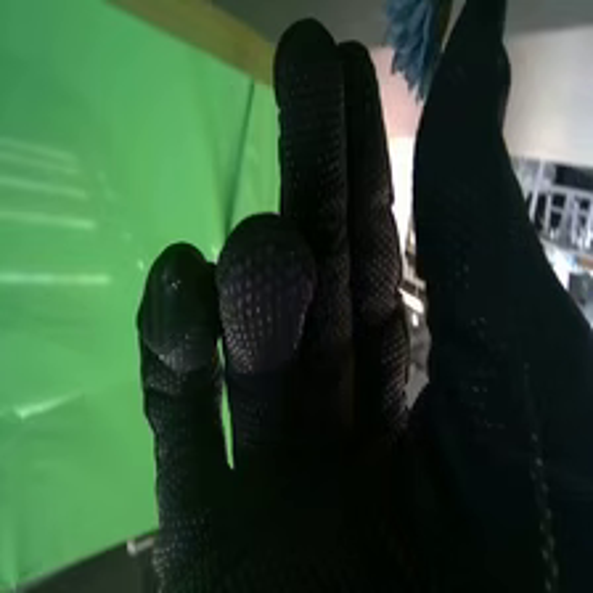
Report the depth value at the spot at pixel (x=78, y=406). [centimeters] Around 102.5 cm.
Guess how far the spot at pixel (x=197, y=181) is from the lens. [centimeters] Roughly 106.2 cm.
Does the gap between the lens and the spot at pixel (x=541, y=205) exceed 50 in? yep
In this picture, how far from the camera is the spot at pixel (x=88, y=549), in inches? Roughly 46.2 in from the viewpoint.
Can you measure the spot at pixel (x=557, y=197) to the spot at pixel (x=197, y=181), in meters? roughly 2.536 m
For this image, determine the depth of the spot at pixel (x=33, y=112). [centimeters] About 78.4 cm.
